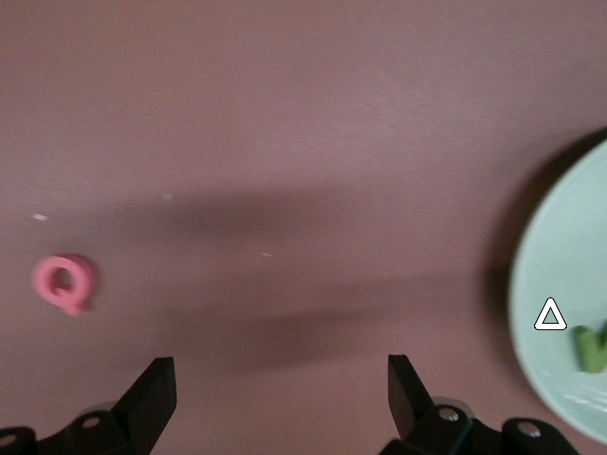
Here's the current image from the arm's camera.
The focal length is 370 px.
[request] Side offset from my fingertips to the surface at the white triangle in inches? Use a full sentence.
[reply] Measured left/right from the fingertips, the surface at the white triangle sits 6.3 inches right.
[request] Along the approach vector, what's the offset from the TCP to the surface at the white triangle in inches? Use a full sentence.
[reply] Moving straight along its axis, the tool tip reaches the level of the surface at the white triangle after 2.2 inches.
